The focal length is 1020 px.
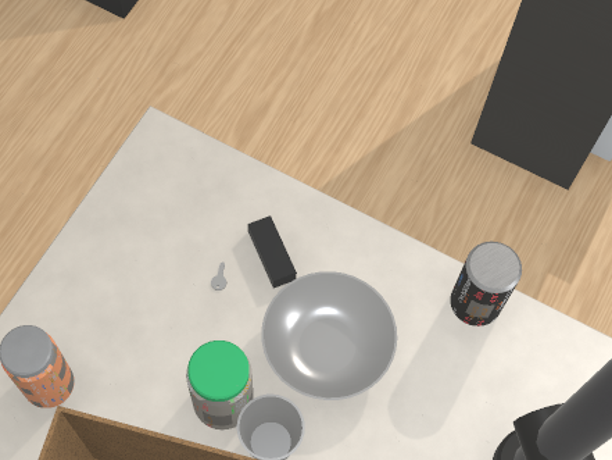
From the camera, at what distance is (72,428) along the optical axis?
1.076 metres

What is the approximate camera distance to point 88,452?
1.168 meters

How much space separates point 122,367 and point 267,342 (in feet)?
0.605

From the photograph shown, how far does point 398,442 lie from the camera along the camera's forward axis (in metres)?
1.233

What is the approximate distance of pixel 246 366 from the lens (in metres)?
1.130

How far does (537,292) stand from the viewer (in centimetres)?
229.2

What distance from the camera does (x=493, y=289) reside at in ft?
3.908

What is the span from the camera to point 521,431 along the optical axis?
1113 millimetres

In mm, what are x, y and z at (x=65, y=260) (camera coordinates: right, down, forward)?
(-312, 40, 1320)

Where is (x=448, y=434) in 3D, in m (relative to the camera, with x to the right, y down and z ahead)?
(0.174, 0.248, 1.239)

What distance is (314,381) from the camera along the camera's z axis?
125.2 centimetres

